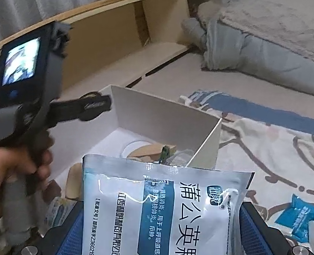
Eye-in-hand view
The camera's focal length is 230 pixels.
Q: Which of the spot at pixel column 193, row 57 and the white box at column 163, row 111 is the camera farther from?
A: The spot at pixel column 193, row 57.
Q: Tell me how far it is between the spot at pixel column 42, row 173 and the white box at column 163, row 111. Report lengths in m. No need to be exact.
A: 0.28 m.
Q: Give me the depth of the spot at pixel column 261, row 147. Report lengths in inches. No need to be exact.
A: 17 in.
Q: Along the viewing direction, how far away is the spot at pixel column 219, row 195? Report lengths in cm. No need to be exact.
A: 11 cm.
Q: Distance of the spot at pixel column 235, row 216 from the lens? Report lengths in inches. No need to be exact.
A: 4 in.
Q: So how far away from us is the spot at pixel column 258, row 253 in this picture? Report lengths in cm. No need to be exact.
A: 8 cm.
